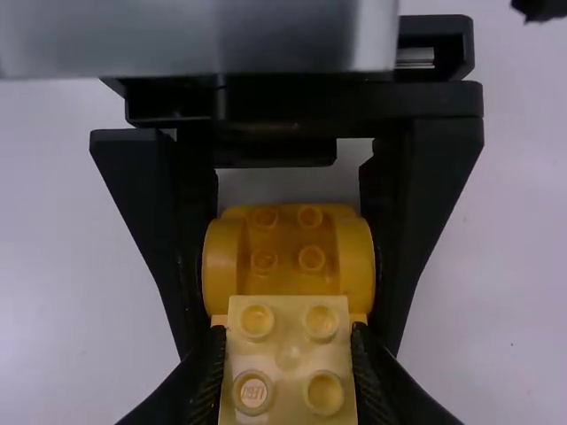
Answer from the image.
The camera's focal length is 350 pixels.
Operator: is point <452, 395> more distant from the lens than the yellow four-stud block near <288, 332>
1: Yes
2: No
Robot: 1
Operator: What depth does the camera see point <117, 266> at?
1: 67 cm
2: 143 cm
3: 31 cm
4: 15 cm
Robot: 4
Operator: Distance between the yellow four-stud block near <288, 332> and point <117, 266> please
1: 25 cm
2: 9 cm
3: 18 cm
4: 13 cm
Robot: 2
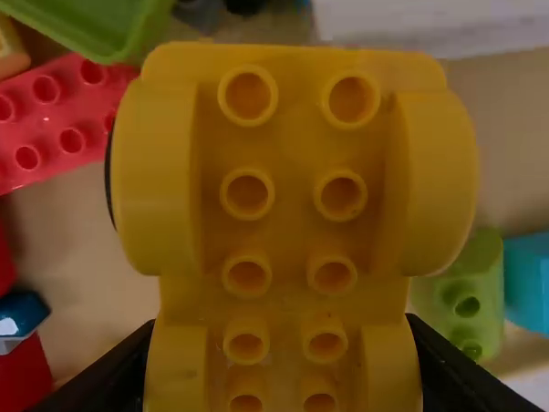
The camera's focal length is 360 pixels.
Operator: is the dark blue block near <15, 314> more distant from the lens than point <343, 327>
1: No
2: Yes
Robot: 2
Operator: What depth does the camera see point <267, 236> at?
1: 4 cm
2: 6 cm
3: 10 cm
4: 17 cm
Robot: 2
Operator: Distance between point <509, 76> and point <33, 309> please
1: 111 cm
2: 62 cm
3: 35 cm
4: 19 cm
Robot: 4
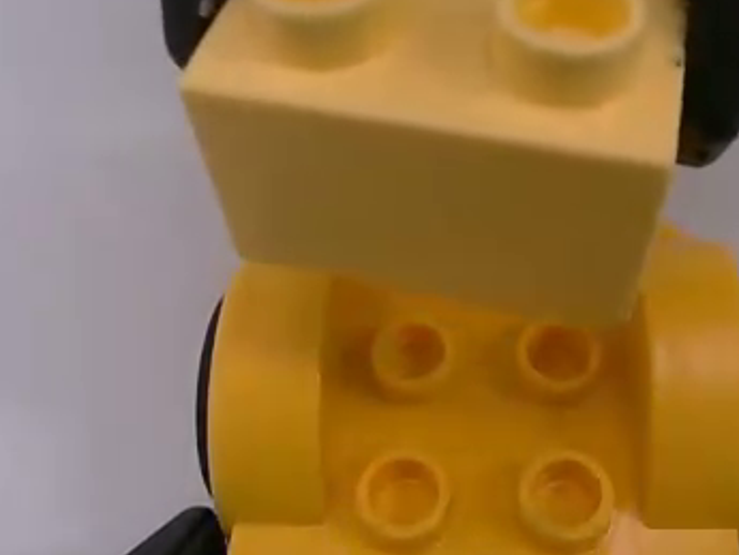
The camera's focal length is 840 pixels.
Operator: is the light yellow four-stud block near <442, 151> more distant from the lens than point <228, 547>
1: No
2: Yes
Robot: 1
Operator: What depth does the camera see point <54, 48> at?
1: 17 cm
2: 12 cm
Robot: 1
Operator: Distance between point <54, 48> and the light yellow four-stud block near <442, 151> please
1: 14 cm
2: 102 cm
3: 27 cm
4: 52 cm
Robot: 1
